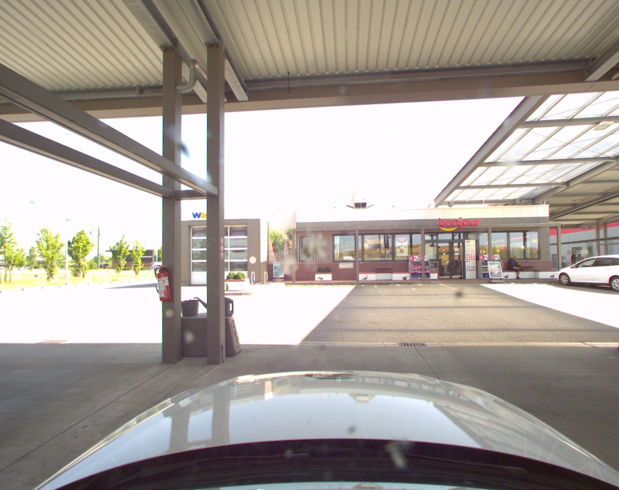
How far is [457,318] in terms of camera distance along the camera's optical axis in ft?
23.6

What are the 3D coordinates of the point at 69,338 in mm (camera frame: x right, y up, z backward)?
(-4879, -1892, -6308)

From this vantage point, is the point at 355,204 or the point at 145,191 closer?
the point at 145,191

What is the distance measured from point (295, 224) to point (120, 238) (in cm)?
3470

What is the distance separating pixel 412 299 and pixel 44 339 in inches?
398

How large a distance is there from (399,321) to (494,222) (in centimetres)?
1418

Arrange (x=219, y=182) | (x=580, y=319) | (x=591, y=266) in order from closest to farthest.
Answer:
(x=219, y=182)
(x=580, y=319)
(x=591, y=266)

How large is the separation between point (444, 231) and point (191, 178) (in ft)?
56.2

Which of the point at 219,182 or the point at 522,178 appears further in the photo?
the point at 522,178

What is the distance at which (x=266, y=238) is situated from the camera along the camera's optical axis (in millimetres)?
18839

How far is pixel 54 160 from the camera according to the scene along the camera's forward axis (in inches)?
116

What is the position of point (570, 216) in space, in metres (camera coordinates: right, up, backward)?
(24.75, 2.66, -27.12)

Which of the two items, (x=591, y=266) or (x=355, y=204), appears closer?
(x=591, y=266)

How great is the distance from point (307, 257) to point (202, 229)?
7.95 meters

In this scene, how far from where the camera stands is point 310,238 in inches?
747

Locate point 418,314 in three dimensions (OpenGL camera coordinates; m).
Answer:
(2.95, -1.86, -7.86)

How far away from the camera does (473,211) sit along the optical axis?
1778 cm

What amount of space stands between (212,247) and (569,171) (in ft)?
54.4

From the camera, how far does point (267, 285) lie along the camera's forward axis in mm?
15503

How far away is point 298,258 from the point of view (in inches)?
740

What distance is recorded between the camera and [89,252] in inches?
1305

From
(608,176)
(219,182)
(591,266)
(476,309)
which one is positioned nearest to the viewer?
(219,182)

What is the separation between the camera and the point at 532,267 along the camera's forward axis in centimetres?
1702
